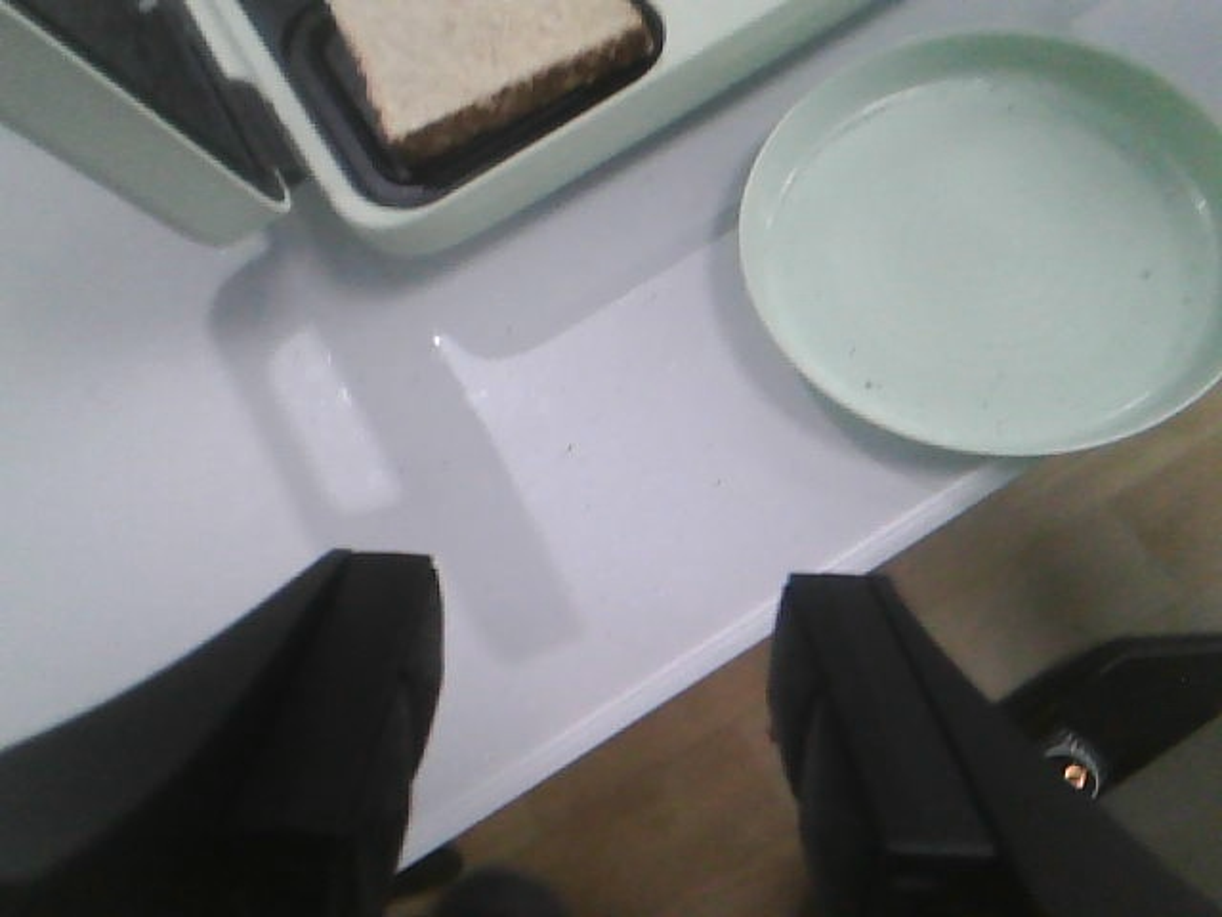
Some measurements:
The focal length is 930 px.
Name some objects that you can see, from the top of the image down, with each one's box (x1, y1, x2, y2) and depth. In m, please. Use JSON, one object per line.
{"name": "bread slice", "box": [330, 0, 653, 160], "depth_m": 0.355}
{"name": "light green plate", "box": [741, 34, 1222, 455], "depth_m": 0.364}

